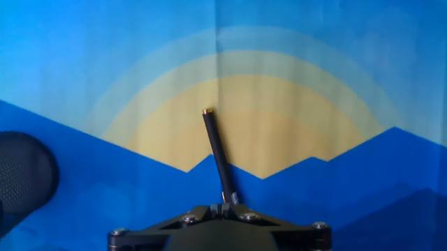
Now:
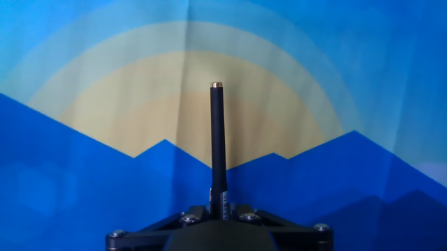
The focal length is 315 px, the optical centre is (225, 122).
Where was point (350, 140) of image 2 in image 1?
[391, 136]
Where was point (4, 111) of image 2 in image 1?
[86, 145]
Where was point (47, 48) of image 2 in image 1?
[111, 93]
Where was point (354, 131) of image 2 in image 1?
[394, 127]
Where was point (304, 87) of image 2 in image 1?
[334, 93]
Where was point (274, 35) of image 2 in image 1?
[297, 50]
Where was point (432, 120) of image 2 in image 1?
out of view
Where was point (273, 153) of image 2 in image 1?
[312, 156]
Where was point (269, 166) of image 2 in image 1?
[308, 170]
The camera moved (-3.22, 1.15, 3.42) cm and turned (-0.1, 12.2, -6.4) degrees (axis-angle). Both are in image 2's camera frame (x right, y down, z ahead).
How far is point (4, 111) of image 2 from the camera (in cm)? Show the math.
In image 1: (86, 145)
Lens distortion: small
Without the rotation = (86, 145) rotated by (0.1, -12.2, 6.4) degrees = (-6, 126)
Disparity in y = 126 - 111 = 15 px
Pixels from centre = 126 - 122 = 4 px
Depth = (focal length × move down - pixels from centre × move ahead) / disparity = (315 × 1.15 - 4 × 3.42) / 15 = (362.25 - 13.68) / 15 = 348.57 / 15 = 23.2 cm
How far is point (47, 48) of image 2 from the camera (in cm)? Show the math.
In image 1: (111, 93)
Lens distortion: small
Without the rotation = (111, 93) rotated by (0.1, -12.2, 6.4) degrees = (32, 71)
Disparity in y = 71 - 48 = 23 px
Pixels from centre = 71 - 122 = -51 px
Depth = (focal length × move down - pixels from centre × move ahead) / disparity = (315 × 1.15 - (-51) × 3.42) / 23 = (362.25 - (-174.42)) / 23 = 536.67 / 23 = 23.3 cm
